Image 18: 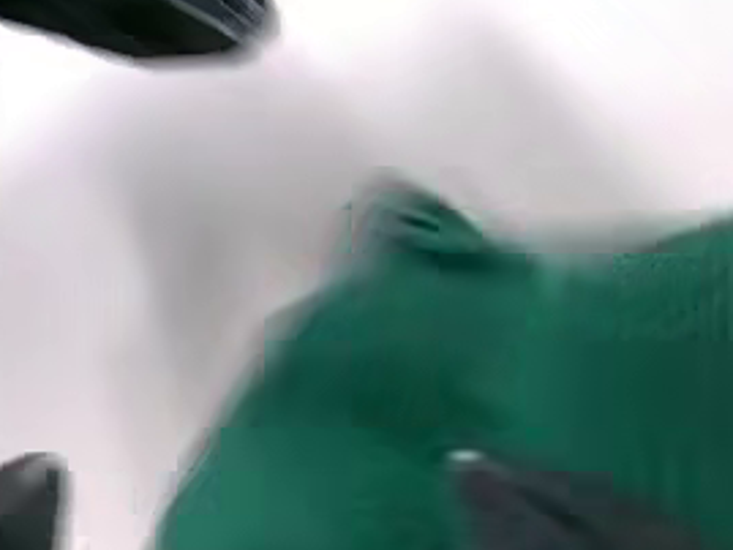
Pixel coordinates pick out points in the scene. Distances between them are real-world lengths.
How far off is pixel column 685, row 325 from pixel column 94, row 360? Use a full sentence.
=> As the crow flies, pixel column 94, row 360 to pixel column 685, row 325 is 152 millimetres.
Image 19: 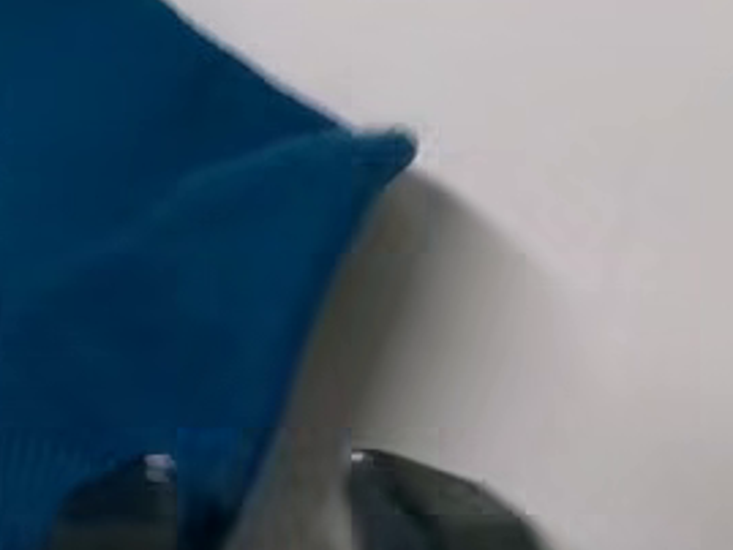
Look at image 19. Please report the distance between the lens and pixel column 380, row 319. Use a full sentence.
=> Measured from the camera, pixel column 380, row 319 is 129 millimetres away.
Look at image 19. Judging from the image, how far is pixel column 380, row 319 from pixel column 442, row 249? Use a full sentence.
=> The real-world distance between pixel column 380, row 319 and pixel column 442, row 249 is approximately 12 millimetres.
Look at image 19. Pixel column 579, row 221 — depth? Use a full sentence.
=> In camera coordinates, pixel column 579, row 221 has a depth of 135 millimetres.
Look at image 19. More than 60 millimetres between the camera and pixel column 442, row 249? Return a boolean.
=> true
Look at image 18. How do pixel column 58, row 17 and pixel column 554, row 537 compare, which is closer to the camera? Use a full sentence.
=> Looking at pixel column 58, row 17 and pixel column 554, row 537, what sits nearer the lens is pixel column 554, row 537.
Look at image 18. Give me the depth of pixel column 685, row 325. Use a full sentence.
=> From the look of it, pixel column 685, row 325 is 141 millimetres from the camera.
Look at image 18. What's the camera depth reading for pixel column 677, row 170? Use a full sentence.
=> The camera is separated from pixel column 677, row 170 by 212 millimetres.
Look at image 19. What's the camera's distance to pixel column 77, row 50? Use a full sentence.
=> The distance from the camera to pixel column 77, row 50 is 148 millimetres.
